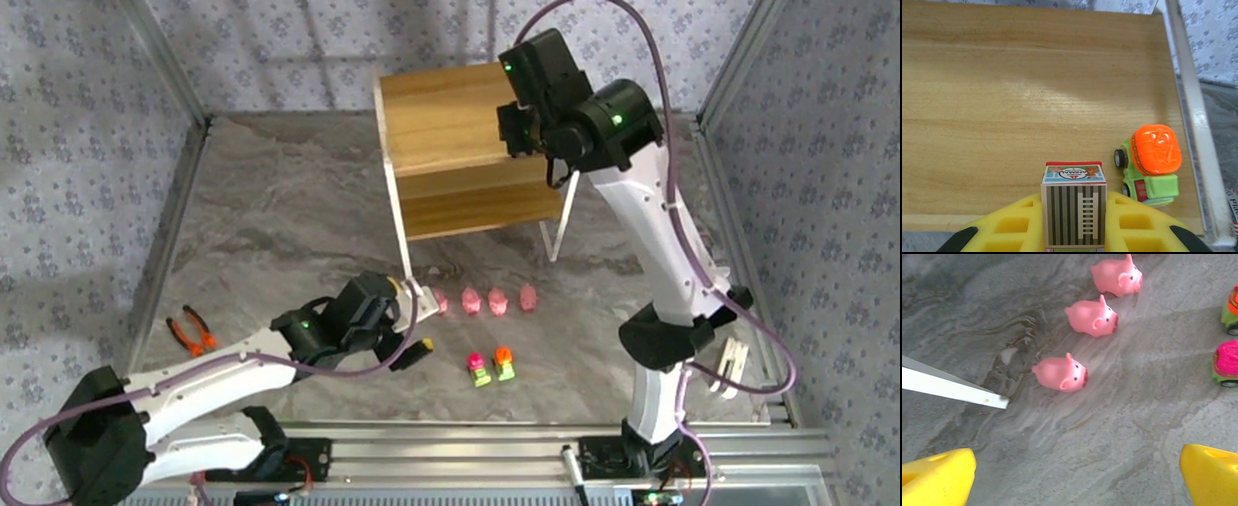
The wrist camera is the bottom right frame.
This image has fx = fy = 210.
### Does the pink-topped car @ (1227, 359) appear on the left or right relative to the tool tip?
Right, as far as I can tell.

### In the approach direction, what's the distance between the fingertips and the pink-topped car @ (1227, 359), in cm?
6.6 cm ahead.

